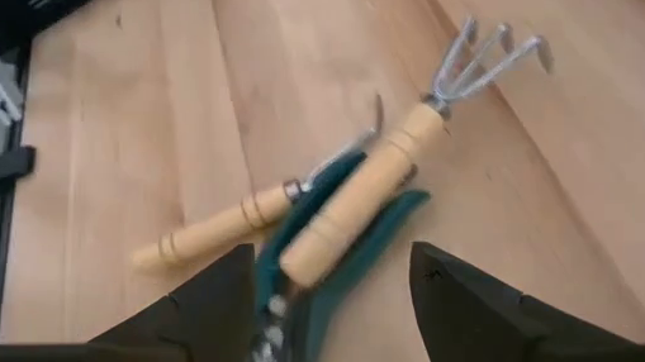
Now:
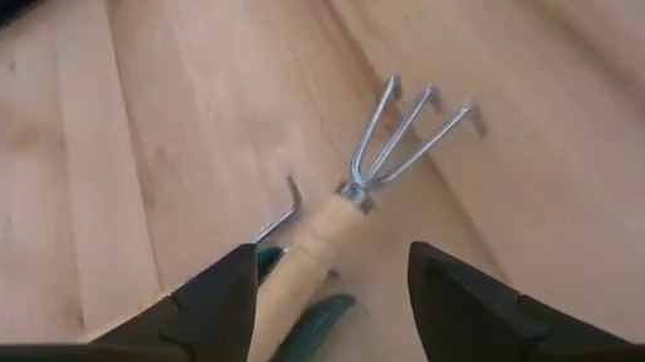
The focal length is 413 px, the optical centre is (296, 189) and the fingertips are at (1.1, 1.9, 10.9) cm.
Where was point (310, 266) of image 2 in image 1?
[399, 158]
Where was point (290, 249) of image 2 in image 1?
[379, 145]
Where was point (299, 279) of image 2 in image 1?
[389, 167]
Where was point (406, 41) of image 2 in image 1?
out of view
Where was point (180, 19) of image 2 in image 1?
out of view
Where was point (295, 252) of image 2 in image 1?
[386, 145]
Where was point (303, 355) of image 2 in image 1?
[384, 236]
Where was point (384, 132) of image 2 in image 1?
[456, 69]
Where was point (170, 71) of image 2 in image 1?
[264, 23]
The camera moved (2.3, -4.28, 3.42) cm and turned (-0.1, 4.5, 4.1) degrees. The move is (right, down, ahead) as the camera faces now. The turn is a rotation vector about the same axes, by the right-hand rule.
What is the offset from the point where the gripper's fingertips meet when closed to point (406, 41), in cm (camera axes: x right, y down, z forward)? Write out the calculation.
Same point in image 1: out of view, so can't triangulate
Depth by eye: about 20.1 cm
Right of the camera = (x - centre x) * depth / focal length = (406 - 296) * 20.1 / 413 = 5.4 cm
Down from the camera = (y - centre y) * depth / focal length = (41 - 189) * 20.1 / 413 = -7.2 cm
From the fingertips = (right, down, depth) - fingertips = (5.4, -7.2, 20.1) - (1.1, 1.9, 10.9) = (4.3, -9.1, 9.2) cm
Is that point where the fingertips would close? no
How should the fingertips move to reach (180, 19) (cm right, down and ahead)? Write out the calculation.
Same point in image 1: out of view, so can't triangulate
Depth by eye: about 26.5 cm
Right of the camera = (x - centre x) * depth / focal length = (180 - 296) * 26.5 / 413 = -7.4 cm
Down from the camera = (y - centre y) * depth / focal length = (19 - 189) * 26.5 / 413 = -10.9 cm
From the fingertips = (right, down, depth) - fingertips = (-7.4, -10.9, 26.5) - (1.1, 1.9, 10.9) = (-8.5, -12.8, 15.6) cm
Is that point where the fingertips would close? no
